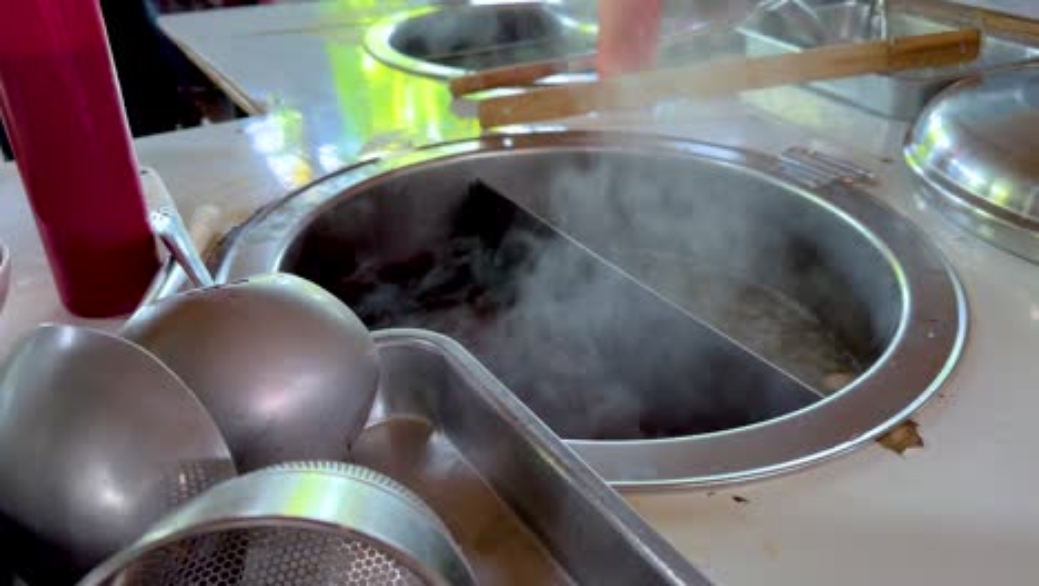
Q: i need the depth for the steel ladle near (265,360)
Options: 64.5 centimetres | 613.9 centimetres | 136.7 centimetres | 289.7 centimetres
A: 64.5 centimetres
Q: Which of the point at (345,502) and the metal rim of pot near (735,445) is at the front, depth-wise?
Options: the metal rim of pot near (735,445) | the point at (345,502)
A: the point at (345,502)
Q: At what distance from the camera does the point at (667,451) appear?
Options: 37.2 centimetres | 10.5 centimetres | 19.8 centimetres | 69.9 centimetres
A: 69.9 centimetres
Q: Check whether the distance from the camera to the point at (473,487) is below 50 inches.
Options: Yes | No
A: Yes
